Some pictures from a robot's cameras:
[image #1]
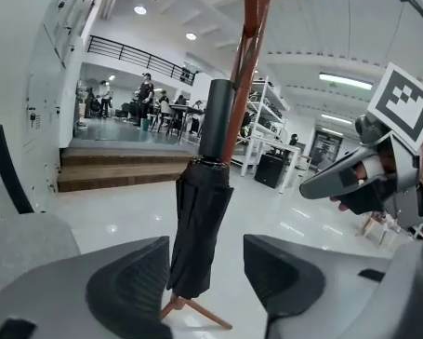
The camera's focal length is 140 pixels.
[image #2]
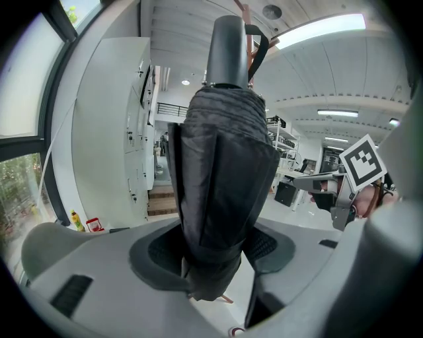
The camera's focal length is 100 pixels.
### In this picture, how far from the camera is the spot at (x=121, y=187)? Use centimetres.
53.0 centimetres

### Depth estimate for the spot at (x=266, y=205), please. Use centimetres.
188.3 centimetres

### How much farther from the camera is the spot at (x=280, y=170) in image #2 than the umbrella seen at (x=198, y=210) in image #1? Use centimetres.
188.8 centimetres

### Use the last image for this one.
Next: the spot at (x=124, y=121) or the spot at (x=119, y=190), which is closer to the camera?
the spot at (x=124, y=121)

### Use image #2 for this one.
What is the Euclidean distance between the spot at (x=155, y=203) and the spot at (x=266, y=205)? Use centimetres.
208.8 centimetres

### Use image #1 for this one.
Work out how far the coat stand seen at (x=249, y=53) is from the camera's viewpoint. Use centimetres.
15.5 centimetres

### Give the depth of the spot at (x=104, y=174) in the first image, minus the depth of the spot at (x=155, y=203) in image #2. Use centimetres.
-31.4 centimetres

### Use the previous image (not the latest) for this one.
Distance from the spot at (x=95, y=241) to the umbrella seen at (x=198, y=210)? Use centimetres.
79.2 centimetres

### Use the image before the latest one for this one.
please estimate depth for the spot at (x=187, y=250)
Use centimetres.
16.6 centimetres

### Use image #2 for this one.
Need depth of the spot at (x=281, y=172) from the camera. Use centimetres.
193.3 centimetres

